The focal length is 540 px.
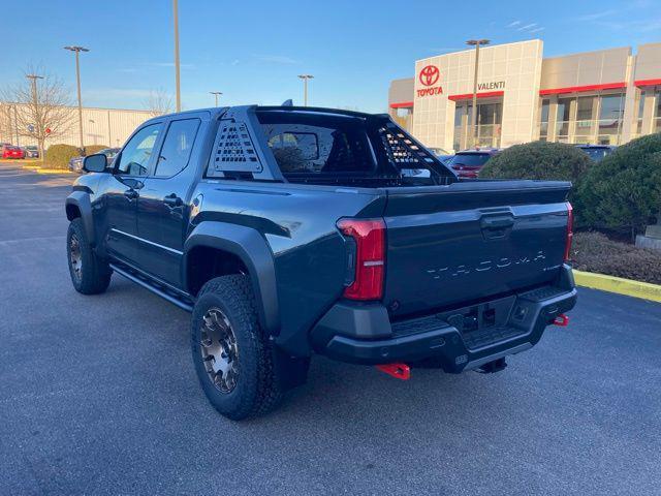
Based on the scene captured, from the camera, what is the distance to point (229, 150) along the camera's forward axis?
3727mm

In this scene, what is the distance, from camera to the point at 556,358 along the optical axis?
438cm

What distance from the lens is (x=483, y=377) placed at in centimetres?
400

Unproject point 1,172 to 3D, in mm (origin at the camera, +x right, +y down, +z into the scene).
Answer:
(-20383, -4704, 33438)

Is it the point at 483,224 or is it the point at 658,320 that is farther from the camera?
the point at 658,320

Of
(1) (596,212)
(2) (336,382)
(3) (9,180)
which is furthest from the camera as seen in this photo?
(3) (9,180)

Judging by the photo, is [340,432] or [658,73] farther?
[658,73]

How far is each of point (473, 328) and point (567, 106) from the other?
38.5m

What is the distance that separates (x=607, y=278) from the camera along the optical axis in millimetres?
6535

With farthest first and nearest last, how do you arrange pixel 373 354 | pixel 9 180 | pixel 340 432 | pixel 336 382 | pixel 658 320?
pixel 9 180
pixel 658 320
pixel 336 382
pixel 340 432
pixel 373 354

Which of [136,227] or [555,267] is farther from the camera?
[136,227]

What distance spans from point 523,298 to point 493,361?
0.46 metres

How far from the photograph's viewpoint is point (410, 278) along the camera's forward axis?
261cm

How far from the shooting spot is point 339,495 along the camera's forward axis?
2.60 m

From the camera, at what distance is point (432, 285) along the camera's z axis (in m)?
2.72

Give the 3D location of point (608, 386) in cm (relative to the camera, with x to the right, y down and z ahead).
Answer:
(198, 99, 384)

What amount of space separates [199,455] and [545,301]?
2.17m

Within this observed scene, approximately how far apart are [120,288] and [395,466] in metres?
4.50

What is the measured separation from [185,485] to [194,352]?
3.44ft

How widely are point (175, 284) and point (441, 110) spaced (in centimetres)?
3859

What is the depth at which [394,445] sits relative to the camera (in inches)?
120

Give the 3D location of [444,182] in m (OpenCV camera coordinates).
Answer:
(0.93, -0.54, 4.41)

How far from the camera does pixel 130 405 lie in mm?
3457
